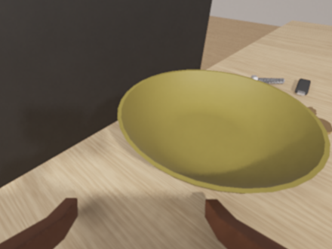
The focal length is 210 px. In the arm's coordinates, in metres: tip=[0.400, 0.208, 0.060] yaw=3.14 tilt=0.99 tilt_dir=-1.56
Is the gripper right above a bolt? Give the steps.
Bolt: at (269, 80)
Spot straight below the gripper: (141, 214)
Offset right in the image ≈ 0.169 m
Offset up in the image ≈ 0.179 m
Image right, in the arm's axes = (cos(yaw), sin(yaw)) = (cos(3.14), sin(3.14)) = (-1.000, 0.002)
Image up, in the arm's axes = (-sin(yaw), cos(yaw)) = (-0.002, -1.000)
Move = offset right × image right + offset up × image up = 0.169 × (-1.000, 0.002) + 0.179 × (-0.002, -1.000) = (-0.169, -0.179) m
Target = tip + move = (0.400, 0.208) + (-0.169, -0.179) = (0.231, 0.029) m
Length of the move = √((-0.169)² + (-0.179)²) = 0.246 m
Lined up (within 0.02 m)? 0.246 ≥ 0.02, so no
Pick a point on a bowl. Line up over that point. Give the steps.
Bowl: at (223, 131)
Spot straight below the gripper: (141, 214)
Offset right in the image ≈ 0.080 m
Offset up in the image ≈ 0.081 m
Image right, in the arm's axes = (cos(yaw), sin(yaw)) = (cos(3.14), sin(3.14)) = (-1.000, 0.002)
Image up, in the arm's axes = (-sin(yaw), cos(yaw)) = (-0.002, -1.000)
Move = offset right × image right + offset up × image up = 0.080 × (-1.000, 0.002) + 0.081 × (-0.002, -1.000) = (-0.080, -0.081) m
Target = tip + move = (0.400, 0.208) + (-0.080, -0.081) = (0.320, 0.127) m
Length of the move = √((-0.080)² + (-0.081)²) = 0.114 m
Lined up to begin with (within 0.02 m)? 0.114 ≥ 0.02, so no
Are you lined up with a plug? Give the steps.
Plug: at (302, 87)
Spot straight below the gripper: (141, 214)
Offset right in the image ≈ 0.204 m
Offset up in the image ≈ 0.163 m
Image right, in the arm's axes = (cos(yaw), sin(yaw)) = (cos(3.14), sin(3.14)) = (-1.000, 0.002)
Image up, in the arm's axes = (-sin(yaw), cos(yaw)) = (-0.002, -1.000)
Move = offset right × image right + offset up × image up = 0.204 × (-1.000, 0.002) + 0.163 × (-0.002, -1.000) = (-0.204, -0.163) m
Target = tip + move = (0.400, 0.208) + (-0.204, -0.163) = (0.196, 0.045) m
Length of the move = √((-0.204)² + (-0.163)²) = 0.261 m
Lined up (within 0.02 m)? 0.261 ≥ 0.02, so no
